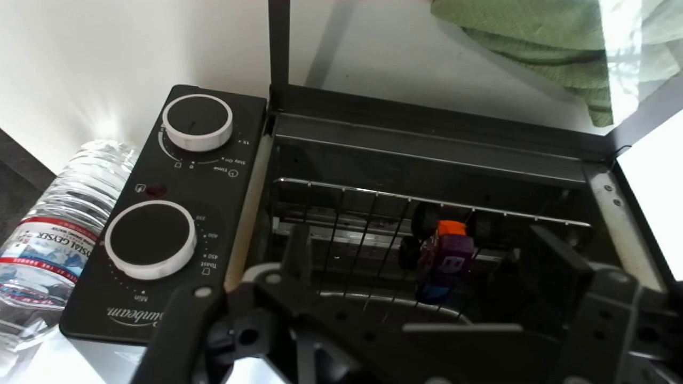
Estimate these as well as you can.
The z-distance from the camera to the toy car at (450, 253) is 26.9 cm.
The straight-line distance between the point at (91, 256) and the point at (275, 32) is 17.1 cm.
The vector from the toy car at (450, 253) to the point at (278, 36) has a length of 18.6 cm.
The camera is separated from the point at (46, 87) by 33.9 cm.
